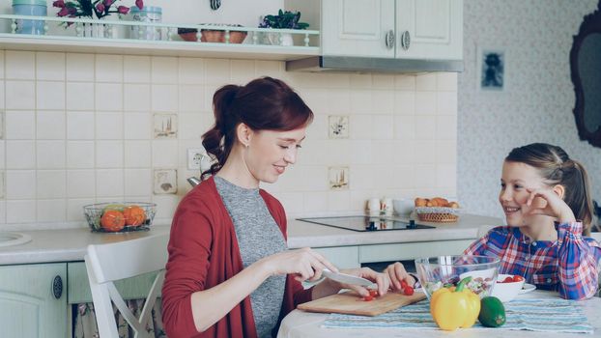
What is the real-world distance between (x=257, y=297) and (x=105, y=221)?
43.0 inches

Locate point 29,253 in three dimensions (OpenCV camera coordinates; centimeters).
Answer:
(-87, 27, 252)

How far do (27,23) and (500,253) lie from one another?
1845 millimetres

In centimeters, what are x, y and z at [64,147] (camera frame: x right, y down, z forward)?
(-94, -9, 311)

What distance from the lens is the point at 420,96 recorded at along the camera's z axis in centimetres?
367

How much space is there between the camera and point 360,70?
10.8ft

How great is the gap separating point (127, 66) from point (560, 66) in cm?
368

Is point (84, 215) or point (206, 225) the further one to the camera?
point (84, 215)

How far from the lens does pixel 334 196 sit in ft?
11.6

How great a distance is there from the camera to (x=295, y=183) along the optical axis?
137 inches

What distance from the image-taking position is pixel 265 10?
11.2 feet

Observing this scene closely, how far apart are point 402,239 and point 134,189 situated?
1108mm

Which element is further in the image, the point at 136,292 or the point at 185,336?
the point at 136,292

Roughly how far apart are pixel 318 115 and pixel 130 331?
130 cm

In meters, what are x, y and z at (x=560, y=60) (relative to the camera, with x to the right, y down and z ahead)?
(1.91, -0.80, 5.72)

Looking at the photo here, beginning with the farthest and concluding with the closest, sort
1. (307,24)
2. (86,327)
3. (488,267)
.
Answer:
(307,24)
(86,327)
(488,267)

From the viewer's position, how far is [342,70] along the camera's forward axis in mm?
3465

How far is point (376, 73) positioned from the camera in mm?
3572

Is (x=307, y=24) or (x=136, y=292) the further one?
(x=307, y=24)

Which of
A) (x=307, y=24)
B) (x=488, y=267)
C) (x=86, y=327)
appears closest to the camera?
(x=488, y=267)

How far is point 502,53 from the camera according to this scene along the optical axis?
5555 mm

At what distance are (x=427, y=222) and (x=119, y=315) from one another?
138cm

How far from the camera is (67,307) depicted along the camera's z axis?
2.61 metres
